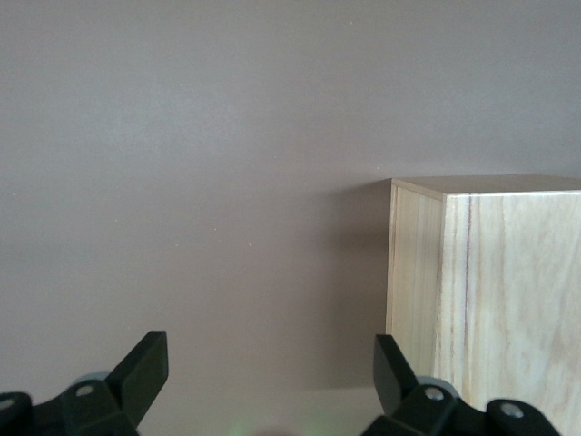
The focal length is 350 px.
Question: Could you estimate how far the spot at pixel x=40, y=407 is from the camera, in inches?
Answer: About 4.3 in from the camera.

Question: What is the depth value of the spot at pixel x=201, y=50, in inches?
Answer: The spot at pixel x=201, y=50 sits about 22.0 in away.

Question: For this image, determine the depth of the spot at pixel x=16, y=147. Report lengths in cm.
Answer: The camera is 57.7 cm from the spot at pixel x=16, y=147.

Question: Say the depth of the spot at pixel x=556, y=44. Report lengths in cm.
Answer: Maybe 57.5 cm.

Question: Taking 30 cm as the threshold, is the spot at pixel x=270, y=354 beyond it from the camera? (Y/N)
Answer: Y

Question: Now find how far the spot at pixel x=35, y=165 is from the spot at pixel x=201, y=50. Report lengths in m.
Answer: About 0.337 m, straight-line.

